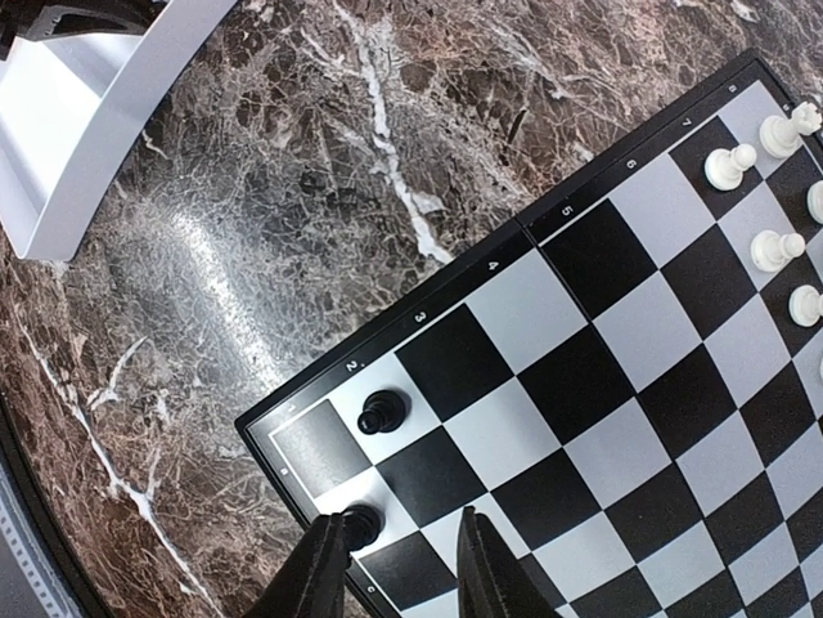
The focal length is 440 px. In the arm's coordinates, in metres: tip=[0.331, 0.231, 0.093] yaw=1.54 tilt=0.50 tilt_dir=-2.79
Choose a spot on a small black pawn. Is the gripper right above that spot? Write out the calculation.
Small black pawn: at (383, 408)
Going straight down, the gripper lands at: (436, 455)
Gap right in the picture ≈ -0.018 m
Gap up in the picture ≈ 0.019 m
Picture right, in the arm's axes = (cos(yaw), sin(yaw)) = (cos(1.54), sin(1.54)) = (0.031, 1.000)
Picture up, in the arm's axes = (-sin(yaw), cos(yaw)) = (-1.000, 0.031)
Move = gap right * picture right + gap up * picture up = -0.018 * (0.031, 1.000) + 0.019 * (-1.000, 0.031) = (-0.020, -0.017) m
New position = tip + move = (0.331, 0.231) + (-0.020, -0.017) = (0.311, 0.214) m
Distance to move = sqrt((-0.020)^2 + (-0.017)^2) = 0.026 m
Lined up (within 0.02 m)? 0.026 >= 0.02, so no
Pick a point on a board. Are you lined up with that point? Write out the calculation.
Board: at (610, 383)
Going straight down, the gripper lands at: (436, 455)
Gap right in the picture ≈ 0.062 m
Gap up in the picture ≈ 0.027 m
Picture right, in the arm's axes = (cos(yaw), sin(yaw)) = (cos(1.54), sin(1.54)) = (0.031, 1.000)
Picture up, in the arm's axes = (-sin(yaw), cos(yaw)) = (-1.000, 0.031)
Move = gap right * picture right + gap up * picture up = 0.062 * (0.031, 1.000) + 0.027 * (-1.000, 0.031) = (-0.025, 0.063) m
New position = tip + move = (0.331, 0.231) + (-0.025, 0.063) = (0.306, 0.294) m
Distance to move = sqrt((-0.025)^2 + 0.063^2) = 0.068 m
Lined up (within 0.02 m)? 0.068 >= 0.02, so no
